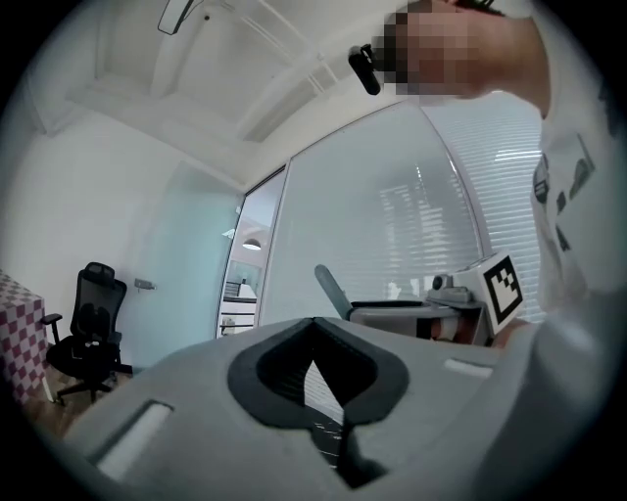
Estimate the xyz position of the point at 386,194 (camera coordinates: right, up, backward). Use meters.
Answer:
(0.329, 0.249, -0.612)

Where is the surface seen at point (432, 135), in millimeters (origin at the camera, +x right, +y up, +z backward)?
(591, 569, -509)

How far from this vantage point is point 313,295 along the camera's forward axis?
0.705 meters

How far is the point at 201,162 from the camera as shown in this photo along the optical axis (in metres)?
1.436

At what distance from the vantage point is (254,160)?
2.134m

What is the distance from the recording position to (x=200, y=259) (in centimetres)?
141.4

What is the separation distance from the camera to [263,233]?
2.608m

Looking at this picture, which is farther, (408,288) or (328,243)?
(328,243)

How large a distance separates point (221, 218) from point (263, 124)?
1763 millimetres

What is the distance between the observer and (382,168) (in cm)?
65.5

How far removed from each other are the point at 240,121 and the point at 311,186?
220.9 cm

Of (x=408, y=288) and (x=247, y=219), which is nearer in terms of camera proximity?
(x=408, y=288)

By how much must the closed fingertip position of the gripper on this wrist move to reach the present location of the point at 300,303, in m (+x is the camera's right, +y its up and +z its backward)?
(-0.080, -0.234, -0.630)

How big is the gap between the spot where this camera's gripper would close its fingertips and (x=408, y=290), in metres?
0.493

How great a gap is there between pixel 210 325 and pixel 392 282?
6.227ft

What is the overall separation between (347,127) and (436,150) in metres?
0.696

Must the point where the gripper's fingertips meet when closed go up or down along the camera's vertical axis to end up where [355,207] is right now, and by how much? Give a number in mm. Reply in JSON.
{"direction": "up", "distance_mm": 255}

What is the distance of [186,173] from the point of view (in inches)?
51.27

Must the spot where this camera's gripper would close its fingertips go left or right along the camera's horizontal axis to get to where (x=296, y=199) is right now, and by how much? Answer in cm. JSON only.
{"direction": "left", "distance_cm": 13.5}

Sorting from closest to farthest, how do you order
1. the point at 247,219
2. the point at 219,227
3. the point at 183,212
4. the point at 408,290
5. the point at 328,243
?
the point at 408,290
the point at 328,243
the point at 183,212
the point at 219,227
the point at 247,219

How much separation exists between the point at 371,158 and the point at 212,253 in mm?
1803

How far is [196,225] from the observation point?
55.23 inches

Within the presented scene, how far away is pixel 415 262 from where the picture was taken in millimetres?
474

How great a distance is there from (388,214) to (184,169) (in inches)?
83.33

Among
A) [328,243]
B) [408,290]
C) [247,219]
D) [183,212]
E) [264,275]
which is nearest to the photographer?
[408,290]

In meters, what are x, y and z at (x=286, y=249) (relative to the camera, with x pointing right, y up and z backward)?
(-0.175, -0.001, -0.925)

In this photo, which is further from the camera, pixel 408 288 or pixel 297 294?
pixel 297 294
